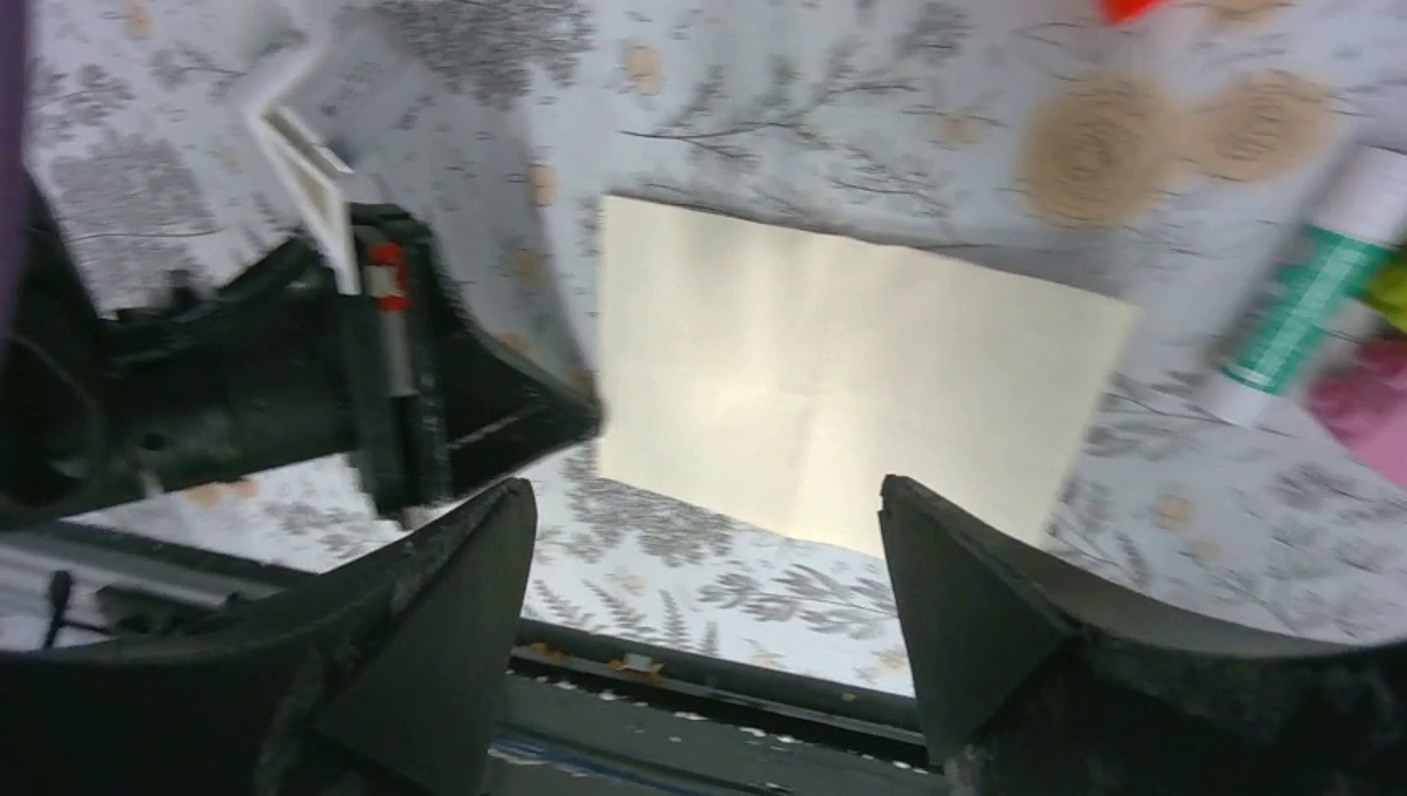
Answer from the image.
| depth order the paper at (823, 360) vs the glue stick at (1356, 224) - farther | the paper |
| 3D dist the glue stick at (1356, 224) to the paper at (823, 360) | 16 cm |
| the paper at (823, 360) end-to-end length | 19 cm |
